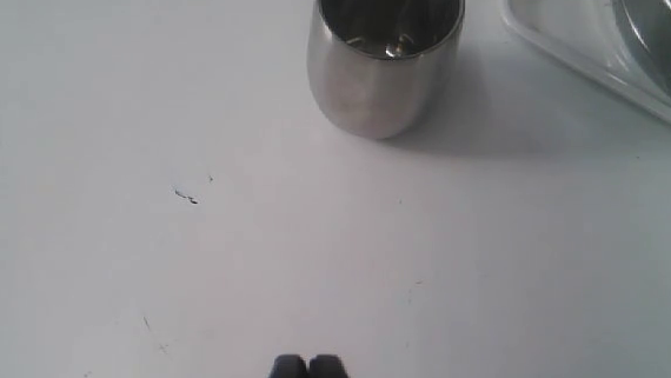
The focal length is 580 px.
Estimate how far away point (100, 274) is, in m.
0.287
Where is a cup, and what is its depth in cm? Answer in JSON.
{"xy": [383, 42], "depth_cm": 31.7}
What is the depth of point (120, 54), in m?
0.340
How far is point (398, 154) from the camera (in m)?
0.318
